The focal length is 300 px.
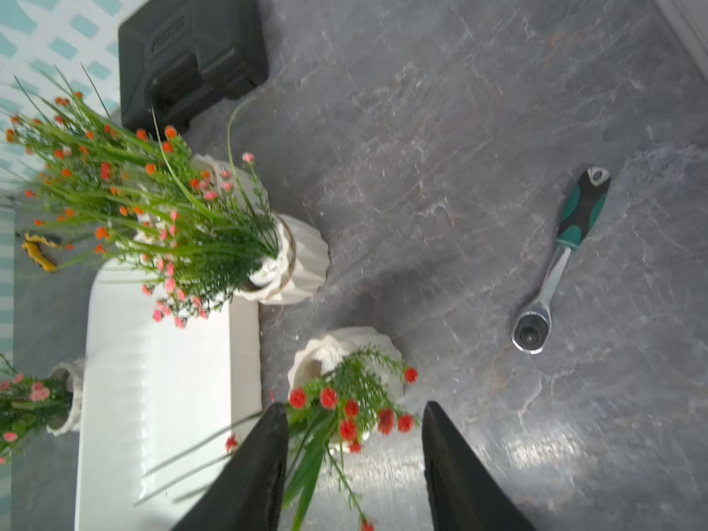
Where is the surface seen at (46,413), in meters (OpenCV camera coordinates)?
(-0.372, 0.167, 0.367)

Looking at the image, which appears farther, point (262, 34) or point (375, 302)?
point (262, 34)

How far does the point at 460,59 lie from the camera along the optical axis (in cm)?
31.2

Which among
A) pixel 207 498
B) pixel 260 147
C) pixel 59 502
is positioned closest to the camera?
pixel 207 498

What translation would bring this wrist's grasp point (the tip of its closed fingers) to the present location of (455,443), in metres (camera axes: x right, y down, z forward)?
(0.024, -0.006, -0.020)

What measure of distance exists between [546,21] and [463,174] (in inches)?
6.18

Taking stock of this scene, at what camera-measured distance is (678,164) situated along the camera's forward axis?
0.754 feet

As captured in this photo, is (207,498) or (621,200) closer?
(207,498)

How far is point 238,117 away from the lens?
0.432 metres

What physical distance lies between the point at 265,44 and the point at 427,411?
503mm

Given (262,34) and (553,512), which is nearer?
(553,512)

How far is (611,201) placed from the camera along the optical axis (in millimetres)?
245

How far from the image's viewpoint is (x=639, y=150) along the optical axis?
24.0 cm

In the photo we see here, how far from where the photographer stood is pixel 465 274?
28.5cm

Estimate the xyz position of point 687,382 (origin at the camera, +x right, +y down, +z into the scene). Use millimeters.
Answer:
(244, 80, 216)

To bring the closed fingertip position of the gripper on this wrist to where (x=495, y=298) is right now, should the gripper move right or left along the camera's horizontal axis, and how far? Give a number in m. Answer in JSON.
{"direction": "right", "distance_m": 0.129}

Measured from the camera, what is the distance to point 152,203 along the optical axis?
24.5 cm

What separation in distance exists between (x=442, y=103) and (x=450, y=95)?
0.42 inches

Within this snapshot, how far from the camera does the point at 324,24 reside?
1.281 feet

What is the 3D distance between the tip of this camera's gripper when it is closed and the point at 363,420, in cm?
8.6

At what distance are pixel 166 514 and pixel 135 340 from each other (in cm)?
21.9

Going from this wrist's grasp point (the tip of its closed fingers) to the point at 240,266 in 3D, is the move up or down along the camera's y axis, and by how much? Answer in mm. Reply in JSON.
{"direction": "up", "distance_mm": 48}

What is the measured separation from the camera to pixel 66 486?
0.498m

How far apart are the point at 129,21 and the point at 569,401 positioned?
71.7cm

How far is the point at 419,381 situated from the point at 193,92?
458mm

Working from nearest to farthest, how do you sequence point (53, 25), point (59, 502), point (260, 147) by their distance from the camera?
1. point (260, 147)
2. point (53, 25)
3. point (59, 502)

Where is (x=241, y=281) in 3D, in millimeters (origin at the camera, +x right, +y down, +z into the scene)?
(-101, 13, 269)
